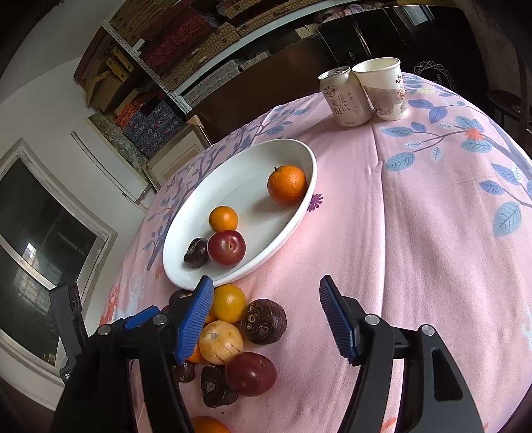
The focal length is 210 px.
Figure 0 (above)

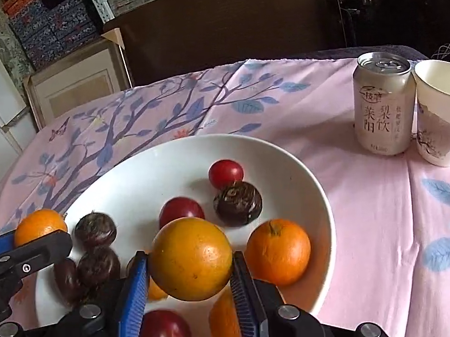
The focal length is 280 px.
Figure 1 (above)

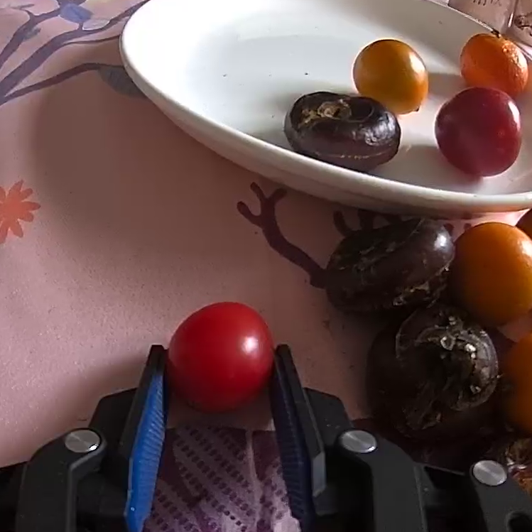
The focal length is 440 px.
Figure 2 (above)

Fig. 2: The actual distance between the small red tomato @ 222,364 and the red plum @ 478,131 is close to 14 centimetres.
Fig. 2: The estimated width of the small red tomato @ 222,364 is 3 centimetres.
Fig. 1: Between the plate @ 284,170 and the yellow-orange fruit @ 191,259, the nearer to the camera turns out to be the yellow-orange fruit.
